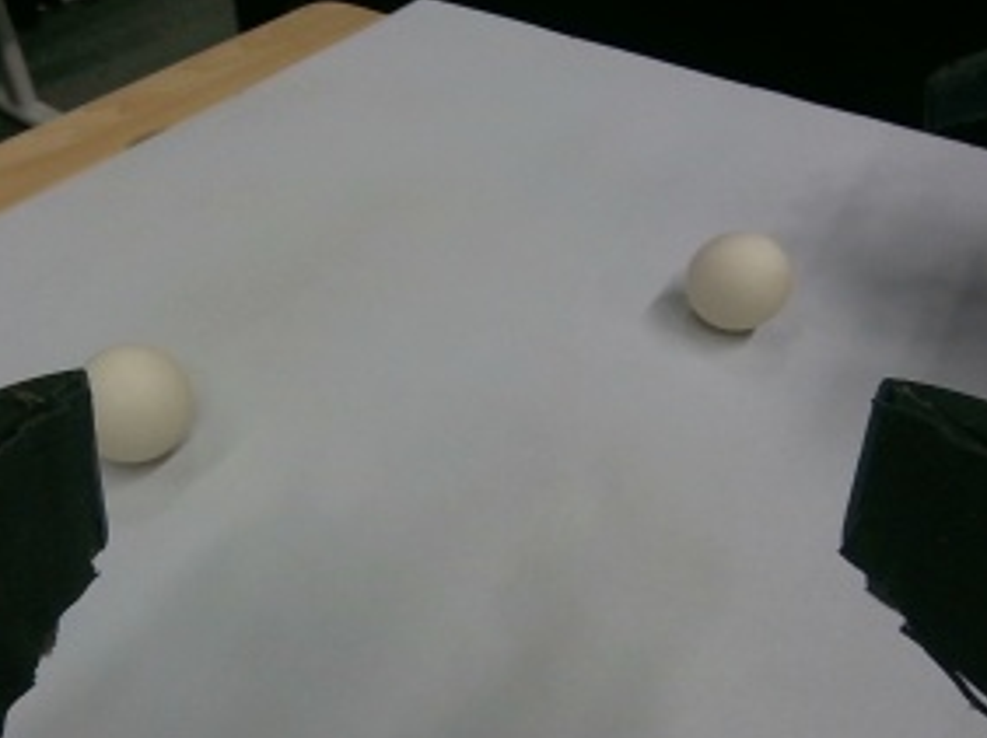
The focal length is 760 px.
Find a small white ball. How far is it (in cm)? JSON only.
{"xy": [138, 379], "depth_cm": 24.6}
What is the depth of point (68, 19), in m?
2.16
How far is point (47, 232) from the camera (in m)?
0.36
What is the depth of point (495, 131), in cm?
43.6
